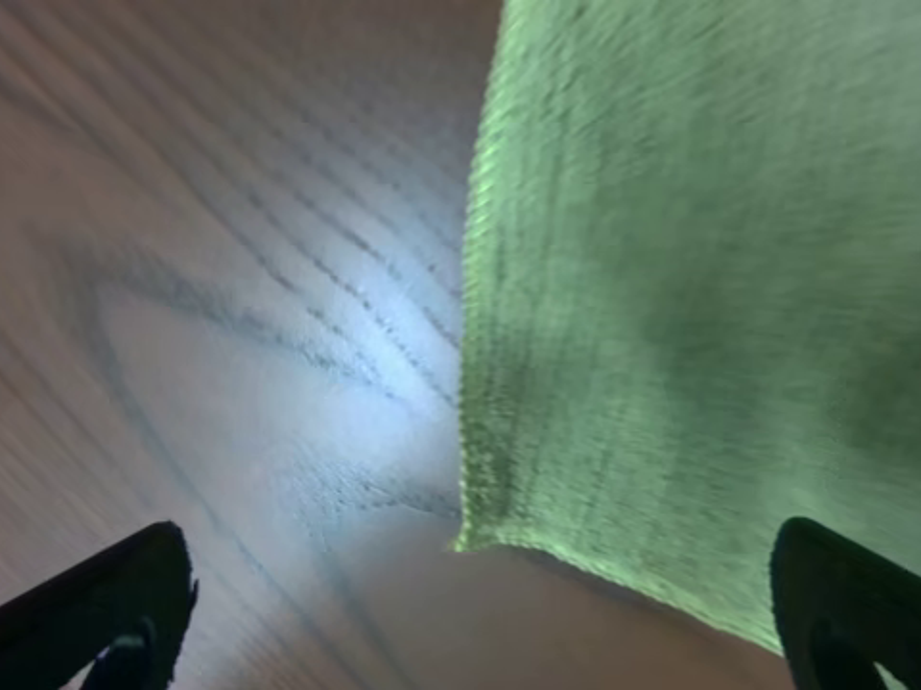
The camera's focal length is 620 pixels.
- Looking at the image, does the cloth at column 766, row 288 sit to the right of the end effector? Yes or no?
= Yes.
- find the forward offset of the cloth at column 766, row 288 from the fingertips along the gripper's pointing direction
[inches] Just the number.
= 1.7
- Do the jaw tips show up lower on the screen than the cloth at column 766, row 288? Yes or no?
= Yes.
